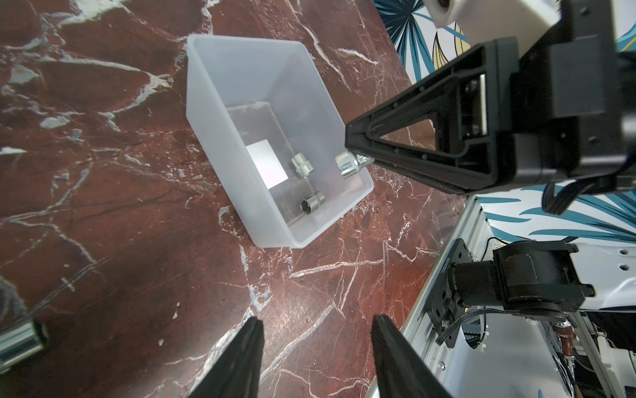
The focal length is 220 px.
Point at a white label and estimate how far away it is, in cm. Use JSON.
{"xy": [272, 173], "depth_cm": 23.1}
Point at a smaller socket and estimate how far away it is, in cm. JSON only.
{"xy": [310, 203], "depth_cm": 22.8}
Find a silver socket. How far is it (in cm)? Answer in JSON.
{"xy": [349, 162], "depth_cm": 14.8}
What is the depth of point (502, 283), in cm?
31.4
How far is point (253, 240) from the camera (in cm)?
19.6
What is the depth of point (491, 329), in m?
0.424
